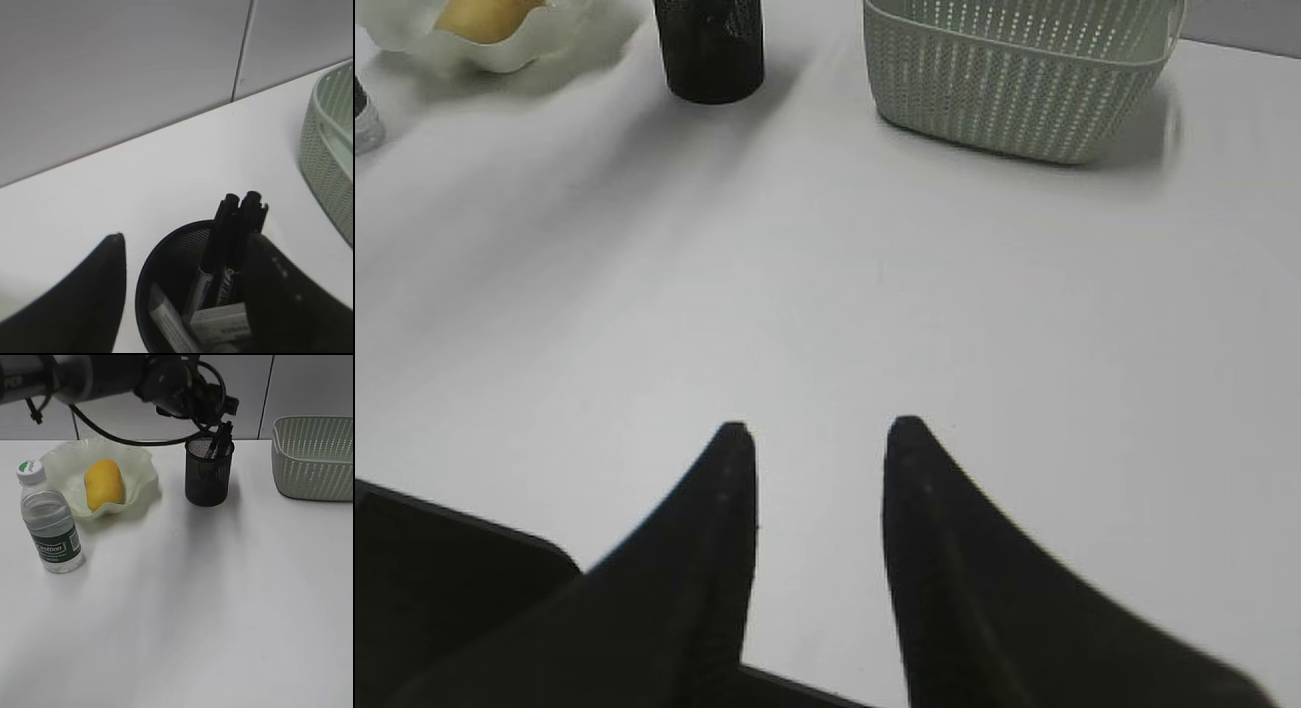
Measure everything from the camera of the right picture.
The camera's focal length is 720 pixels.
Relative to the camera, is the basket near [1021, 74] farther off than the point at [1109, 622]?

yes

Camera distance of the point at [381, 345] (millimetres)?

The estimated depth of the point at [381, 345] from the camera is 405 mm.

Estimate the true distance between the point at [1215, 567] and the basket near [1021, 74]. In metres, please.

A straight line from the point at [1215, 567] to the basket near [1021, 74] would be 0.300 m long.

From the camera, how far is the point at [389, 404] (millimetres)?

Measured from the camera, the point at [389, 404] is 382 mm away.

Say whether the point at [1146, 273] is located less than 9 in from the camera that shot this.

no

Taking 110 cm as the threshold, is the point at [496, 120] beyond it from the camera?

no

